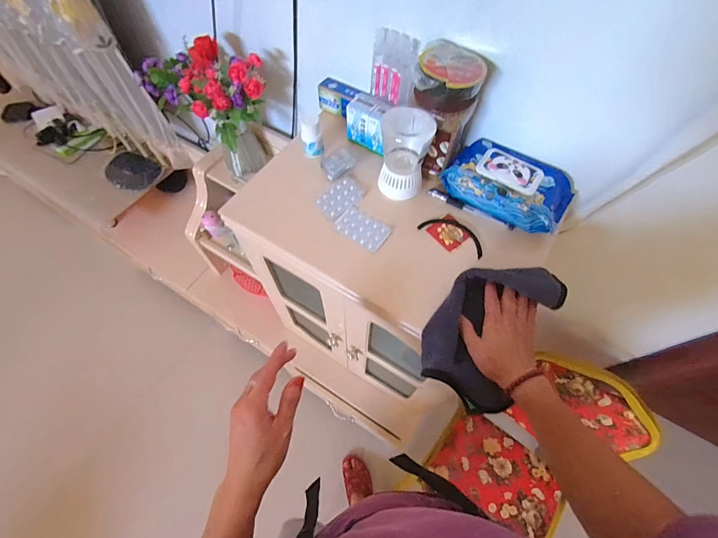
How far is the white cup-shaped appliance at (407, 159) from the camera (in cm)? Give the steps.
Edge pixels: (409, 106), (403, 201)
Actual size ≈ 14.6 cm
Apparent size = √((409 - 403)² + (201 - 106)²) = 95 px
Focal length ≈ 340 px
Distance from the camera = focal length × actual size / apparent size = 340 × 14.6 / 95 = 52.3 cm
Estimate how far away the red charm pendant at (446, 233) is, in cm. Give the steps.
Edge pixels: (431, 225), (453, 251)
Actual size ≈ 5.6 cm
Apparent size = √((453 - 431)² + (251 - 225)²) = 34 px
Distance from the camera = focal length × actual size / apparent size = 340 × 5.6 / 34 = 56.0 cm
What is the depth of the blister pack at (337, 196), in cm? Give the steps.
Edge pixels: (321, 211), (360, 185)
Actual size ≈ 8.1 cm
Apparent size = √((360 - 321)² + (211 - 185)²) = 47 px
Distance from the camera = focal length × actual size / apparent size = 340 × 8.1 / 47 = 58.6 cm
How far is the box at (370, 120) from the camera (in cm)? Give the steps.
Edge pixels: (368, 94), (368, 150)
Actual size ≈ 10.2 cm
Apparent size = 150 - 94 = 56 px
Distance from the camera = focal length × actual size / apparent size = 340 × 10.2 / 56 = 61.9 cm
